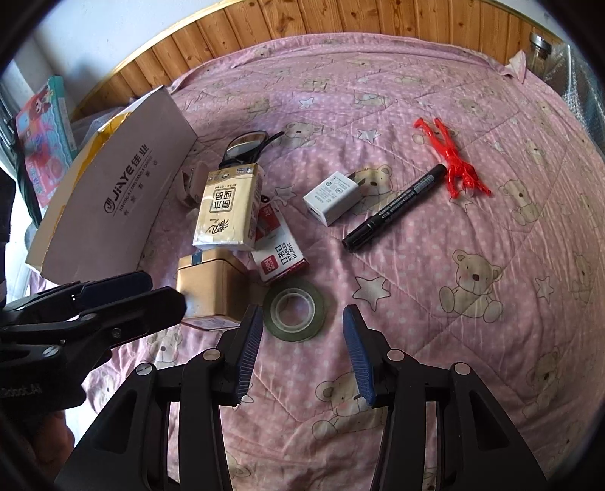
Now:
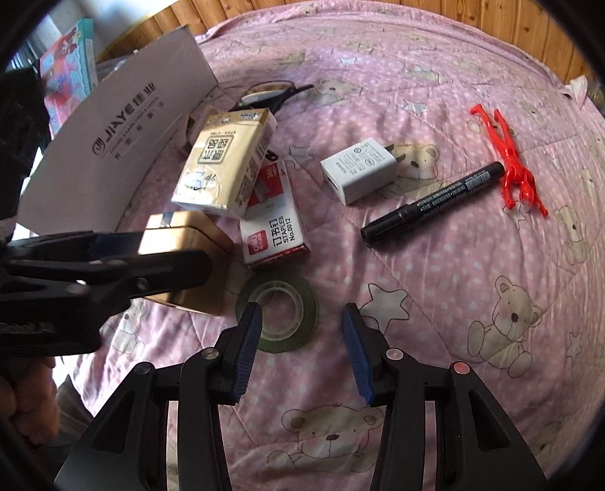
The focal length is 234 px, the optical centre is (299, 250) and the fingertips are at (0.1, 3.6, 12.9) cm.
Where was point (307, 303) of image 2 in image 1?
[316, 300]
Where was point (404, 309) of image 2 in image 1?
[385, 290]
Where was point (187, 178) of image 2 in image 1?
[204, 225]
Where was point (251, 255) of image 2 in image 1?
[266, 274]
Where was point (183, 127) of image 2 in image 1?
[181, 182]
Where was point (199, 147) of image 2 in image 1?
[208, 199]
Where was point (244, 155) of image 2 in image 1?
[247, 202]
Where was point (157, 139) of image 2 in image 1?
[156, 194]
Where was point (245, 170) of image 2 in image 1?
[250, 213]
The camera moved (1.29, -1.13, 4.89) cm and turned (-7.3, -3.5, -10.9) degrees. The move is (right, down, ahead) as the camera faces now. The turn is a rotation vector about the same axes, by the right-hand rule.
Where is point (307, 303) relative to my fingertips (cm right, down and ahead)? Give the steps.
Same point in image 1: (316, 300)
Lens distortion: small
Corrected for the turn = (316, 300) rotated by (7.3, 3.5, 10.9) degrees = (323, 273)
Disparity in y = 273 - 303 = -30 px
Pixels from centre = 273 - 250 = 23 px
Depth = (focal length × move down - pixels from centre × move ahead) / disparity = (234 × (-1.13) - 23 × 4.89) / (-30) = (-264.42 - 112.47) / (-30) = -376.89 / (-30) = 12.6 cm
Right of the camera = (x - centre x) × depth / focal length = (307 - 299) × 12.6 / 234 = 0.4 cm
Down from the camera = (y - centre y) × depth / focal length = (303 - 250) × 12.6 / 234 = 2.9 cm
Offset = (right, down, depth) - fingertips = (0.4, 2.9, 12.6) - (0.1, 3.6, 12.9) = (0.3, -0.7, -0.3) cm
Between the fingers? yes
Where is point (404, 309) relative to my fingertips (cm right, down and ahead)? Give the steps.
Same point in image 1: (385, 290)
Lens distortion: small
Corrected for the turn = (385, 290) rotated by (7.3, 3.5, 10.9) degrees = (393, 277)
Disparity in y = 277 - 309 = -32 px
Pixels from centre = 277 - 250 = 27 px
Depth = (focal length × move down - pixels from centre × move ahead) / disparity = (234 × (-1.13) - 27 × 4.89) / (-32) = (-264.42 - 132.03) / (-32) = -396.45 / (-32) = 12.4 cm
Right of the camera ≈ 6.1 cm
Down from the camera ≈ 3.5 cm
Offset = (right, down, depth) - fingertips = (6.1, 3.5, 12.4) - (0.1, 3.6, 12.9) = (6.0, -0.1, -0.5) cm
Between the fingers? no
